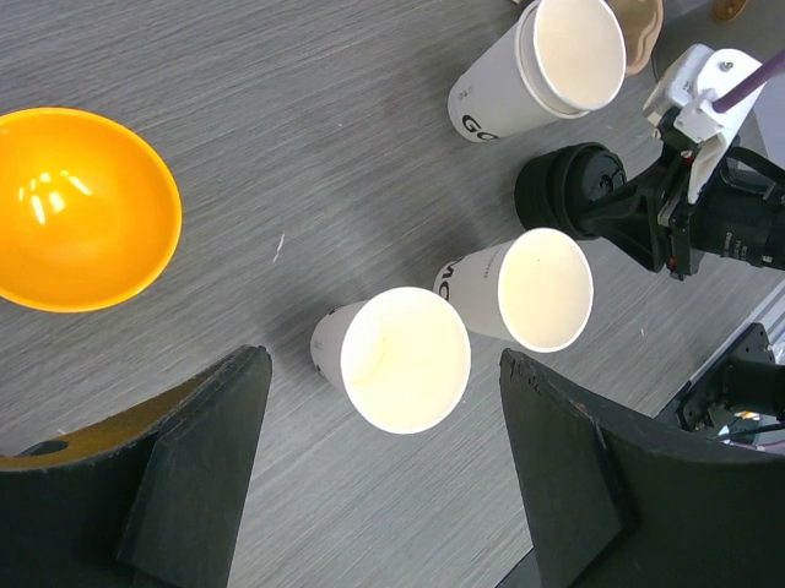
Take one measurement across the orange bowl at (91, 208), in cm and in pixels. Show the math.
Physical size: about 10.9 cm
Edge pixels: (90, 114), (90, 310)
Size in pixels = 310 - 114 = 196 px
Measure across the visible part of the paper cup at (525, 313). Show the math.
Physical size: about 8.1 cm
Edge pixels: (498, 245), (541, 351)
Size in pixels = sqrt((541 - 498)^2 + (351 - 245)^2) = 114 px
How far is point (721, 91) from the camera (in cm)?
25.0
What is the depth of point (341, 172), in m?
0.391
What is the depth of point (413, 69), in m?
0.421
